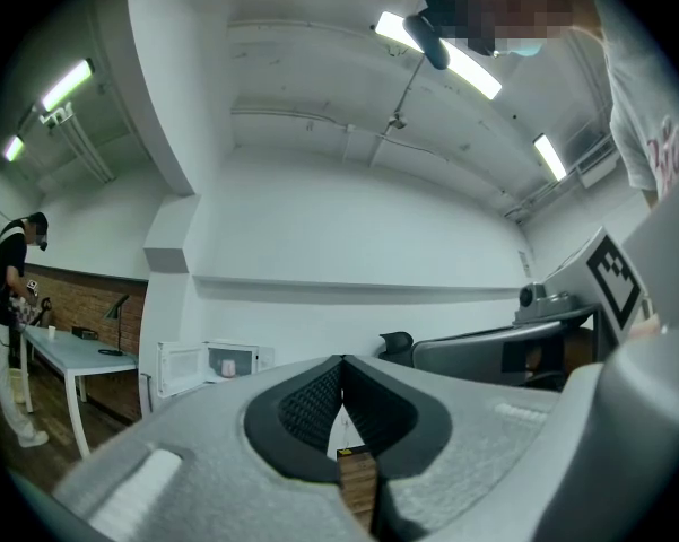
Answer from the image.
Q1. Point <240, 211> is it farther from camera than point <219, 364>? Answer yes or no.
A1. Yes.

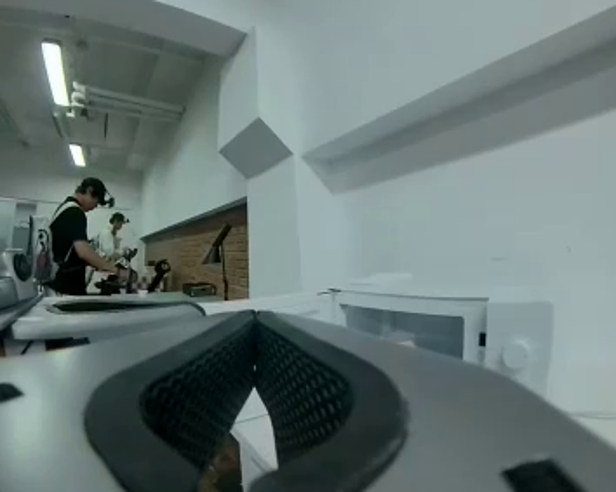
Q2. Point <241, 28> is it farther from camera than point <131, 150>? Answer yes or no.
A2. No.

